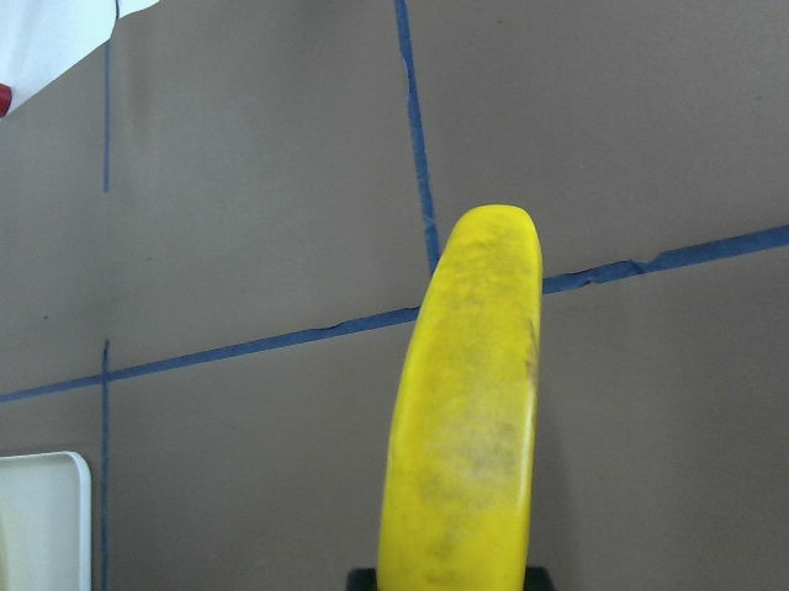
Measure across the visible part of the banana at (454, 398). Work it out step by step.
Actual size ~ 3.3 cm
Opposite edges: (398, 395), (535, 404)
Size in pixels = sqrt((535 - 398)**2 + (404 - 395)**2) = 137 px
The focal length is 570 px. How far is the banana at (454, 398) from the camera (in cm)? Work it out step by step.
Distance = focal length * actual size / size in pixels = 570 * 3.3 / 137 = 13.7 cm
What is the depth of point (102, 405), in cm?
58.9
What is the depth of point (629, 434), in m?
0.313
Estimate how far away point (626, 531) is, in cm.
30.8
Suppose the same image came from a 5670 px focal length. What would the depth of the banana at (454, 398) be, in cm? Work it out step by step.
Distance = focal length * actual size / size in pixels = 5670 * 3.3 / 137 = 136.6 cm
